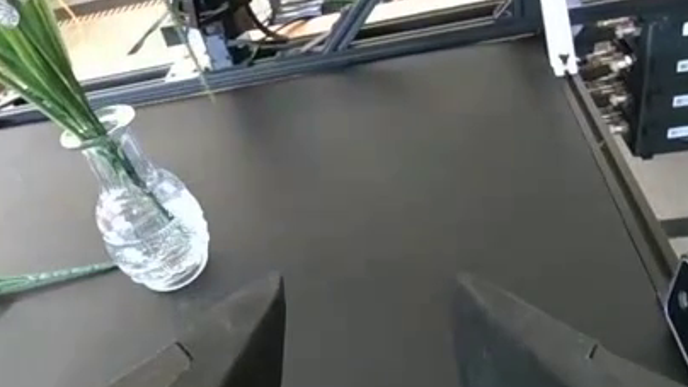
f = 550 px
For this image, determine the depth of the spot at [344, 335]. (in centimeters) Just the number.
34.8

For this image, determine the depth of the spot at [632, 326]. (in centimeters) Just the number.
31.2

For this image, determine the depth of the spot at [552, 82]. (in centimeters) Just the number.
54.4

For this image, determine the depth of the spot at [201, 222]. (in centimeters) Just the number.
41.9

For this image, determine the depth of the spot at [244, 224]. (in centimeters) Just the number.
46.4

